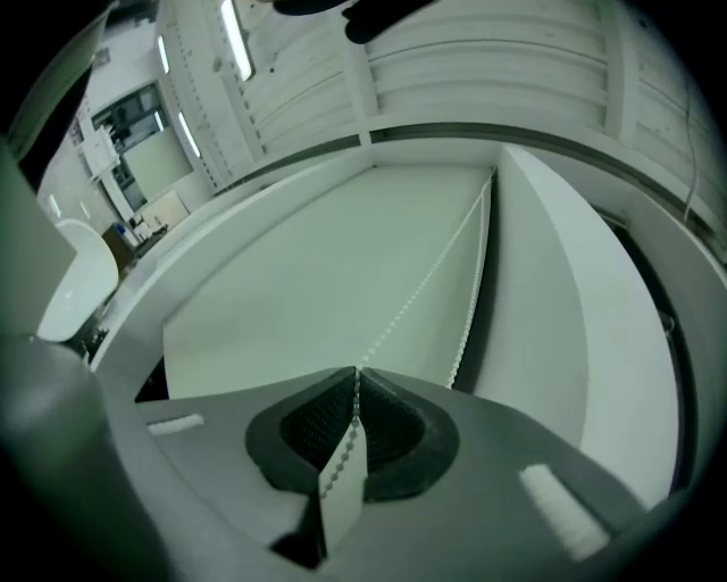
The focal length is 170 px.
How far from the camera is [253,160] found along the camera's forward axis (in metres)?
1.803

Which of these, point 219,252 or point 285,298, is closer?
point 285,298

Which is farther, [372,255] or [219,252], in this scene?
[219,252]

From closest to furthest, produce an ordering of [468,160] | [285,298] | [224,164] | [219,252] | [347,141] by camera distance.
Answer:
[285,298]
[219,252]
[468,160]
[347,141]
[224,164]

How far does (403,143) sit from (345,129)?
503mm

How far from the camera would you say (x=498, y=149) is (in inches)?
22.96

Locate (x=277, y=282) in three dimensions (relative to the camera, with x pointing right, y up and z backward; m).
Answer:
(-0.182, 0.007, -0.350)

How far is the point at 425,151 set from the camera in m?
0.804

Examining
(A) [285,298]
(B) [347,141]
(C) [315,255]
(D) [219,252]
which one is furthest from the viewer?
(B) [347,141]

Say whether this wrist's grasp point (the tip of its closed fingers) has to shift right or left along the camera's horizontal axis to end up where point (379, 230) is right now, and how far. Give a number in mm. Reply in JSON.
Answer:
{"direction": "right", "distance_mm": 52}

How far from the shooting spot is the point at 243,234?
55.0 centimetres

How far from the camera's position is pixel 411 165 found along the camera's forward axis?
0.874 m

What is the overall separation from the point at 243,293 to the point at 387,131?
4.656 feet

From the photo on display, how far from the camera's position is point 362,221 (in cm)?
45.7

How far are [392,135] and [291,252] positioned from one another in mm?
1255

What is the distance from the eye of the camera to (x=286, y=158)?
1531 millimetres

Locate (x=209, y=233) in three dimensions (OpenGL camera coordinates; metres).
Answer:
(-0.510, 0.175, -0.450)

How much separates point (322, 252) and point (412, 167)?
823 millimetres

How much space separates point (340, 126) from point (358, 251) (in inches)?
51.43

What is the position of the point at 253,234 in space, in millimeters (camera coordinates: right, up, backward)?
(-414, 196, -583)

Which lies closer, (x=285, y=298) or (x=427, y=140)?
(x=285, y=298)

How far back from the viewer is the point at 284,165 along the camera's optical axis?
1.618 m

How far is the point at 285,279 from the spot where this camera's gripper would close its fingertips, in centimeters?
29.9

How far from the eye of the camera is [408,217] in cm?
42.1

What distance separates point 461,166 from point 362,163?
58.3cm

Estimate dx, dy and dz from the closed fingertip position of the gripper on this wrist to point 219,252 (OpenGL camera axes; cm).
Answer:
(-49.0, 16.8, -38.9)
